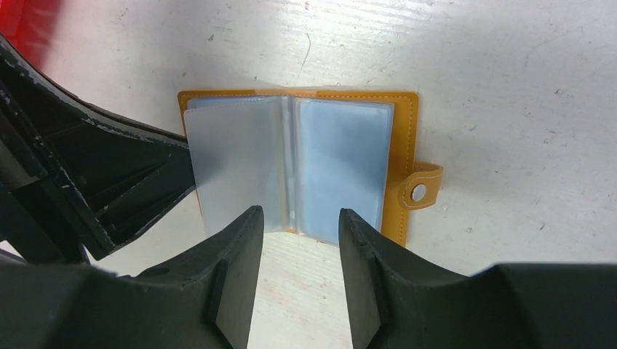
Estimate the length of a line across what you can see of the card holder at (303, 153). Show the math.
Physical size: about 14.8 cm
Edges: (193, 165), (441, 168)
Size in pixels = sqrt((441 - 193)^2 + (168 - 165)^2) = 248 px
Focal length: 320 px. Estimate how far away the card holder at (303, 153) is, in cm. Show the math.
Depth = focal length * physical size / size in pixels = 320 * 14.8 / 248 = 19.1 cm
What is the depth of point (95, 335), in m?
0.04
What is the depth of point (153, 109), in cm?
23.8
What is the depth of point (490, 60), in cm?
16.1
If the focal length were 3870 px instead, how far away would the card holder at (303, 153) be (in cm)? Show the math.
Depth = focal length * physical size / size in pixels = 3870 * 14.8 / 248 = 231.0 cm
